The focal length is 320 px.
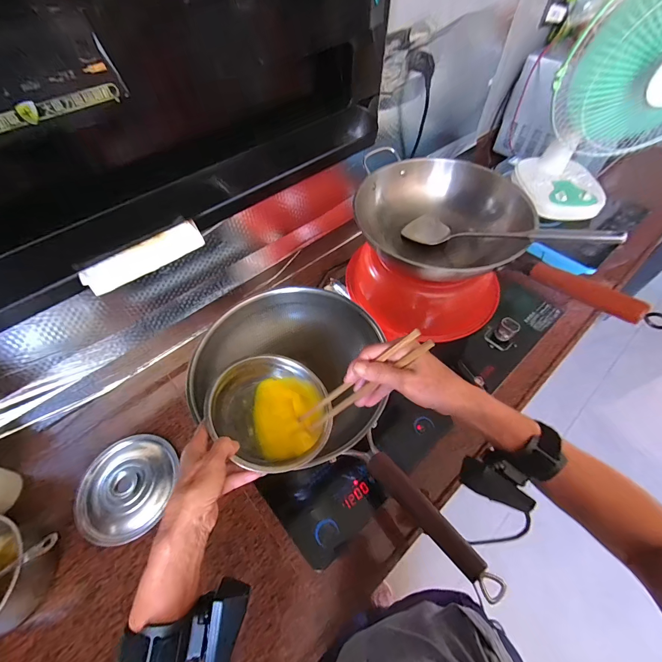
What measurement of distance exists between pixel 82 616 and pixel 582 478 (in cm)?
67.4

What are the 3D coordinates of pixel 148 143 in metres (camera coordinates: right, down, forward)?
(-0.414, -0.425, 0.718)

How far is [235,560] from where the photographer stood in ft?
1.593

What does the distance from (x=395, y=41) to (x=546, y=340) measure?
0.672 metres

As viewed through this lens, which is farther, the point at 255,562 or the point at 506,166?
the point at 506,166

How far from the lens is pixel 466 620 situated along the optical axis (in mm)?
363

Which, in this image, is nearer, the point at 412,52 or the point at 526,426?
the point at 526,426

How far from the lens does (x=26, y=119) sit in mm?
311

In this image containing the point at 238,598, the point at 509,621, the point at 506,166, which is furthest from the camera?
the point at 506,166

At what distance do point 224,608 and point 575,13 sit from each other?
1535 mm

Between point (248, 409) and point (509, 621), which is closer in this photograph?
point (248, 409)

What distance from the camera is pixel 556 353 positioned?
0.678 meters

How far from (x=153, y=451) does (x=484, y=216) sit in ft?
2.591

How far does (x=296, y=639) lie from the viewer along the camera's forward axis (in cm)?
43.5

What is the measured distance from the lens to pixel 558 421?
1.847 metres

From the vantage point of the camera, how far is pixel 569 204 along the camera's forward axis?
818mm

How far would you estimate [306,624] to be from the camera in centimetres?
44.3

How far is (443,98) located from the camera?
3.569 feet

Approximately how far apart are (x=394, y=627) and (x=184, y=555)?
28.3 centimetres

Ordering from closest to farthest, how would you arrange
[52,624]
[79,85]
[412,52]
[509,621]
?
[79,85], [52,624], [509,621], [412,52]

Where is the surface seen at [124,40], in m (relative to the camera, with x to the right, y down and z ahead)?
(-0.408, -0.574, 0.625)

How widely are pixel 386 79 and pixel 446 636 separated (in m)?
0.907

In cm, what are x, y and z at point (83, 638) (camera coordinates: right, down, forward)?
(-35.3, 43.8, 45.1)
